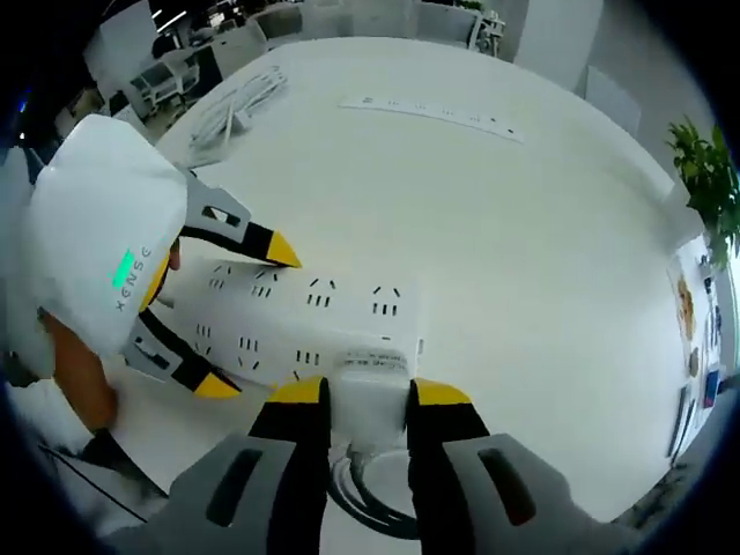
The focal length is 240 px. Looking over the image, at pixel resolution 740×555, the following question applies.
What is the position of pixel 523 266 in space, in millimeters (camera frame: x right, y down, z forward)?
(145, -10, 199)

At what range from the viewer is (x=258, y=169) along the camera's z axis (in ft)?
0.835

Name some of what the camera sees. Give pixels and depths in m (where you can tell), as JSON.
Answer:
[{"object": "charger", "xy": [372, 393], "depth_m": 0.093}, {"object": "dark cable", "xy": [370, 503]}]

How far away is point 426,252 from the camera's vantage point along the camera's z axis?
0.675 ft

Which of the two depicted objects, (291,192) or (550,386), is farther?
(291,192)

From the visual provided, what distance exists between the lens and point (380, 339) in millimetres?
147

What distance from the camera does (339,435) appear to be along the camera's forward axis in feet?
0.291

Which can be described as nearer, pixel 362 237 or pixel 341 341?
pixel 341 341

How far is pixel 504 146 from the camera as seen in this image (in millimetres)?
269

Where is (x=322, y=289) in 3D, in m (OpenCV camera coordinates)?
(-0.033, 0.009, 0.166)

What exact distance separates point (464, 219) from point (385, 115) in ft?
0.658

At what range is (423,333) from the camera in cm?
18.0

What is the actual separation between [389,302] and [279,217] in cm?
14.1

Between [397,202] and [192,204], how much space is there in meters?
0.177

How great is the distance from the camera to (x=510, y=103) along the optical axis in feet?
1.089

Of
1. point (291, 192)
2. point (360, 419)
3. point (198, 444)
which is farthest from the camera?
point (291, 192)

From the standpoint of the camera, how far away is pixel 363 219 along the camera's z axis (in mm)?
220

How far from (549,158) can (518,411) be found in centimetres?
34.7
